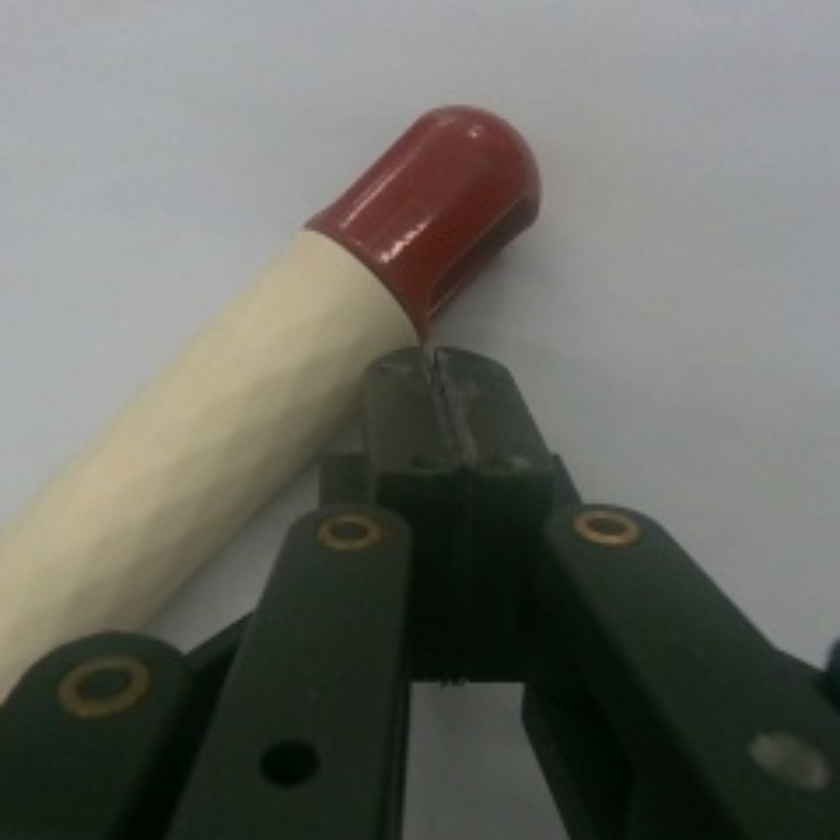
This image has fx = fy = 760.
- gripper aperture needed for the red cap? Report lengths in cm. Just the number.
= 3.0
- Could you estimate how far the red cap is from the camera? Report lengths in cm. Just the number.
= 11.0
